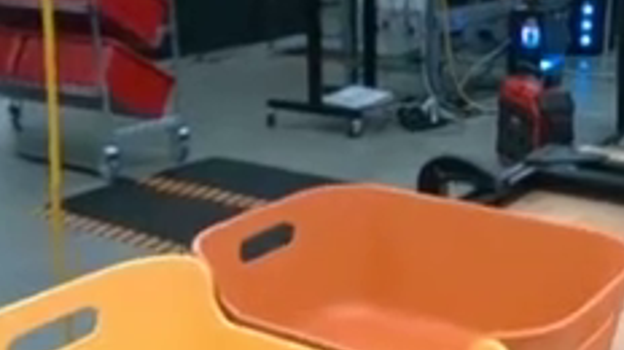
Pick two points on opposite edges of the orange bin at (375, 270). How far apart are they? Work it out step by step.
Actual span ≈ 21.0 cm
Opposite edges: (237, 215), (612, 341)
Apparent span = sqrt((612 - 237)^2 + (341 - 215)^2) = 396 px
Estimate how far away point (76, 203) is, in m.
3.429
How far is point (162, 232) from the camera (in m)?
3.141
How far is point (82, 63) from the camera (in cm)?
376.9
